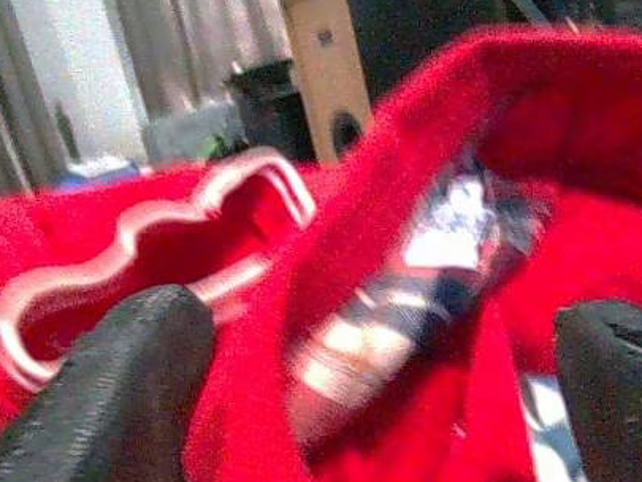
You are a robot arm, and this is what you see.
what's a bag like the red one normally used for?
carrying things around
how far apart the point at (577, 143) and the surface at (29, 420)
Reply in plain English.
As the crow flies, the point at (577, 143) to the surface at (29, 420) is 7 inches.
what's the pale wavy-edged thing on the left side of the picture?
looks like a wavy bag handle
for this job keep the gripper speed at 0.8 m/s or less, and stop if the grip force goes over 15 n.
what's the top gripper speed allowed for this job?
0.8 m/s
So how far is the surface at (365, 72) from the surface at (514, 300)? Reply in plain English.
The vector from the surface at (365, 72) to the surface at (514, 300) has a length of 30 inches.
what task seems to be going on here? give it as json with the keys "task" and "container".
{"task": "putting an item into or taking it out of a bag", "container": "red fabric bag"}
